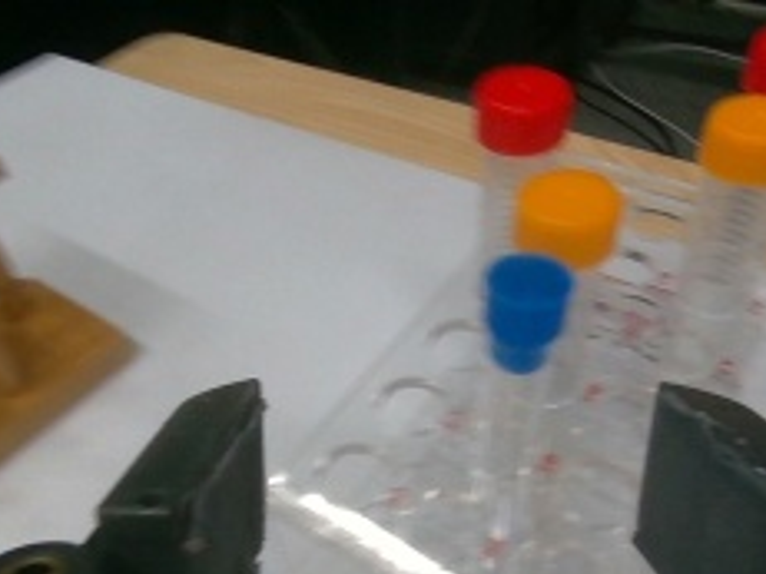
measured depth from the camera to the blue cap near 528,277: 13.2 centimeters
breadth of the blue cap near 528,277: 1.4 centimeters
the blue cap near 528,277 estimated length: 2.2 centimeters
